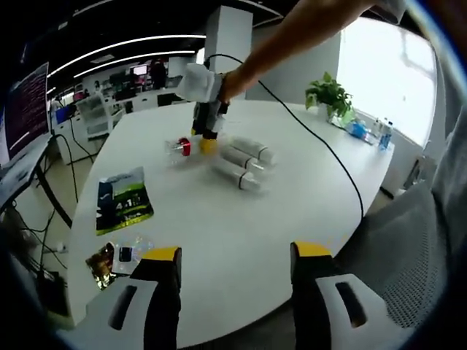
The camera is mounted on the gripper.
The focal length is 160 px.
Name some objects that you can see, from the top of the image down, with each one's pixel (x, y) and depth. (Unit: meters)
1. black computer monitor: [140, 70], 3.214 m
2. green potted plant: [331, 99], 0.856 m

